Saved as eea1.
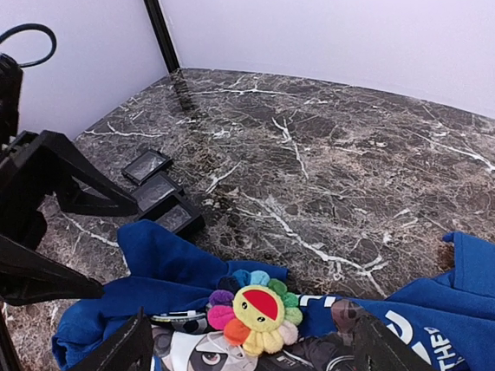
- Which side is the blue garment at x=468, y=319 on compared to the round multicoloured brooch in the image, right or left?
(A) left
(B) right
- B
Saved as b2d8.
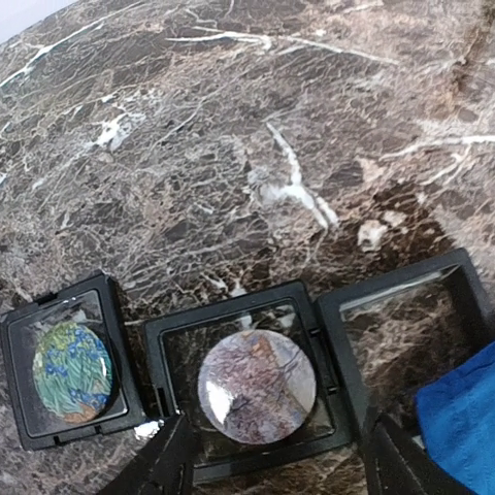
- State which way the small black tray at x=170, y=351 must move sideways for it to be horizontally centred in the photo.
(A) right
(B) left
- A
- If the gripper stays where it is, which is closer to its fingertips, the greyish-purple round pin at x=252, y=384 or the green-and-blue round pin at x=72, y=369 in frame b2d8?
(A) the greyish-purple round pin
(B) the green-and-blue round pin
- A
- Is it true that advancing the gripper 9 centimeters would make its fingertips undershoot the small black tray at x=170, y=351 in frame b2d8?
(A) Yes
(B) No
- B
